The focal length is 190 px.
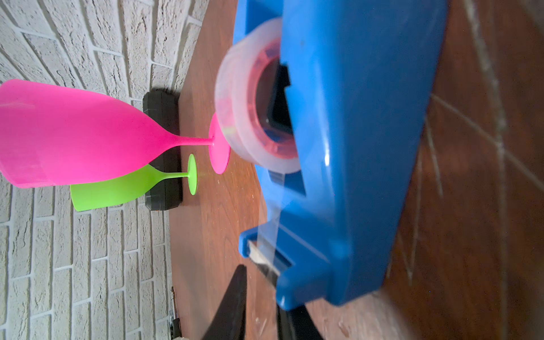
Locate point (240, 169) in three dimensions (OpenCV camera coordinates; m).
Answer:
(-0.023, 0.002, 0.190)

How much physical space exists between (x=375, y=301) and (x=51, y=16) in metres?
0.498

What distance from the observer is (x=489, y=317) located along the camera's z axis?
5.4cm

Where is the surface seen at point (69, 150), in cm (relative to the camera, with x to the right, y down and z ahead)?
(-15.2, -1.2, 14.9)

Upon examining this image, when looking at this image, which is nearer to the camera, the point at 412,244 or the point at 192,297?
the point at 412,244

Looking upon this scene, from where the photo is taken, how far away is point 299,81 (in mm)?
49

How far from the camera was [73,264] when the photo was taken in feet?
2.087

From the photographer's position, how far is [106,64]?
0.392 m

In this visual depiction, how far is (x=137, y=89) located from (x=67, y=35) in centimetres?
16.6

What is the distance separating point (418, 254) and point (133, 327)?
96.9 centimetres

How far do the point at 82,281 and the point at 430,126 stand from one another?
0.957 m

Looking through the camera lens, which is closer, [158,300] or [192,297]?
[192,297]

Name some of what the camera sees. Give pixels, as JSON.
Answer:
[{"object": "blue tape dispenser", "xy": [353, 146]}, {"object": "pink wine glass", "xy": [73, 132]}, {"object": "green wine glass", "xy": [117, 191]}]

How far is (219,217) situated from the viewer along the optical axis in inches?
9.80

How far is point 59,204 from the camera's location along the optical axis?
2.097ft

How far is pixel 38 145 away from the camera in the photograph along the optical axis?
0.451ft

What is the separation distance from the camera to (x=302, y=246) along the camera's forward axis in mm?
73

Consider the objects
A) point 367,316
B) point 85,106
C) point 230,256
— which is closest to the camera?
point 367,316
